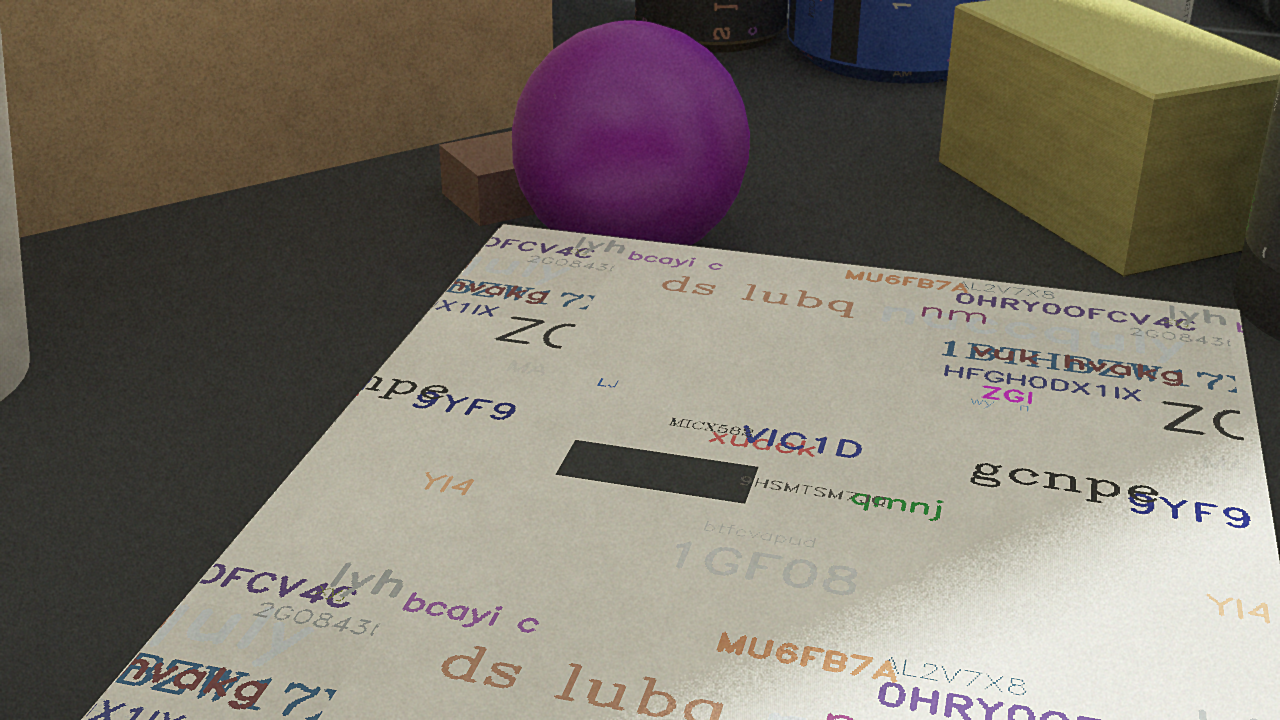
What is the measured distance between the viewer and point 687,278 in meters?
0.321

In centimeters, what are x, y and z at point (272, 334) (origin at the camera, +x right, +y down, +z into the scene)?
(-8.2, -0.6, 34.2)

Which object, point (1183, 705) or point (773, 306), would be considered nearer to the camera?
point (1183, 705)

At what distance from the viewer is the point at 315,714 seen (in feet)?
0.673

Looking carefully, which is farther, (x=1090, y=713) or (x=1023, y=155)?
(x=1023, y=155)

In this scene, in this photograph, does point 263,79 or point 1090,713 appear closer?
point 1090,713

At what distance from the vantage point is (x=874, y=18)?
18.86 inches

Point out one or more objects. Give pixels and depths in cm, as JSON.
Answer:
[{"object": "ball", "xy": [631, 135], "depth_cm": 33.9}]

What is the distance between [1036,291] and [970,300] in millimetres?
15

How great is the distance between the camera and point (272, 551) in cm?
23.7

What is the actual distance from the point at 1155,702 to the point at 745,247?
195mm

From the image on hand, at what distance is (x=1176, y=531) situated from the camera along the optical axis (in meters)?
0.243

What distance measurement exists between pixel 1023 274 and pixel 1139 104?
4.8 centimetres

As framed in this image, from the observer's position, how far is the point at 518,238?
339 mm

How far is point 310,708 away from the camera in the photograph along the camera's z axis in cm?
20.6

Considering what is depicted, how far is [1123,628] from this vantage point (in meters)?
0.222

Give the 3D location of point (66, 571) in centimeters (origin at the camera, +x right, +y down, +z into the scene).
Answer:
(-9.9, 3.7, 26.6)

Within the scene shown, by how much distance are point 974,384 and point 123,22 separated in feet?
0.752
